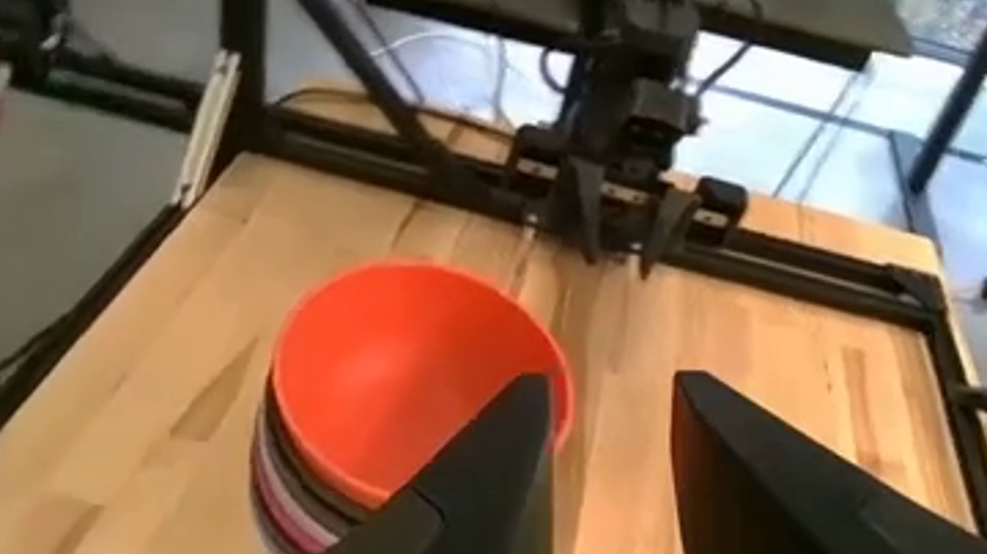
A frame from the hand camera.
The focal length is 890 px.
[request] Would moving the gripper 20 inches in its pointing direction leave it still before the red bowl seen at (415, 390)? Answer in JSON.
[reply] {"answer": false}
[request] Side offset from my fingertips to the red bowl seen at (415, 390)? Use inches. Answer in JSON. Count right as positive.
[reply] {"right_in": -3.0}
